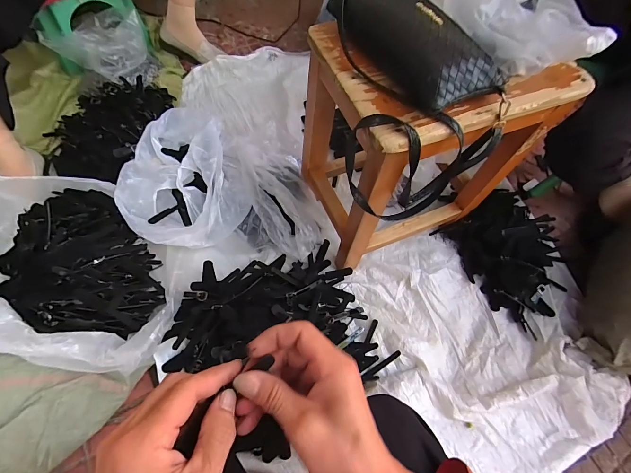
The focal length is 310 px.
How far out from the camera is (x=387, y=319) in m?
0.624

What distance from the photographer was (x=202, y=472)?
0.172 meters

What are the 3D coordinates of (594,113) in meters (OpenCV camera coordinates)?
(0.553, -0.244, 0.611)

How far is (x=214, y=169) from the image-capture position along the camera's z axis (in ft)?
2.062

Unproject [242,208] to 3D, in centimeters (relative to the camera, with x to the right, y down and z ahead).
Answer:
(-15.1, -5.8, 64.2)

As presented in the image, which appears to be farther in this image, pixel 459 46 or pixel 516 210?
pixel 516 210

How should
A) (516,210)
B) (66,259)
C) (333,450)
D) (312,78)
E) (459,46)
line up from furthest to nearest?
(516,210)
(66,259)
(312,78)
(459,46)
(333,450)

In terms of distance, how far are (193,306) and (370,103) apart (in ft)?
1.461

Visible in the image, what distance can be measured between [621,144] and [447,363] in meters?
0.482

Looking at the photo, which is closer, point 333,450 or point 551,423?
point 333,450

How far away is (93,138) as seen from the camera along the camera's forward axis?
0.706 metres

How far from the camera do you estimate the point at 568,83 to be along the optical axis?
0.393m

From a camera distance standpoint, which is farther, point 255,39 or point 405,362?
point 255,39

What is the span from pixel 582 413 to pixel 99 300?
2.870 ft

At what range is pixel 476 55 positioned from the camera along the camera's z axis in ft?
1.087

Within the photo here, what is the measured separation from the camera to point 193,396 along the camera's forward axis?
0.189 metres

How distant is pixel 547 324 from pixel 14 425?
92.6cm

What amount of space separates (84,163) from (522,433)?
1032 mm

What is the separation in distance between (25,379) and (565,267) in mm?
1044

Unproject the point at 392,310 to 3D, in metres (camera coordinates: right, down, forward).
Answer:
(0.156, 0.152, 0.629)

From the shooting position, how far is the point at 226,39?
1.041m

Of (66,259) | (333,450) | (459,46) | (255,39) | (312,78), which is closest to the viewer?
(333,450)

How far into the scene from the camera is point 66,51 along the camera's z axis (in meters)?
0.812
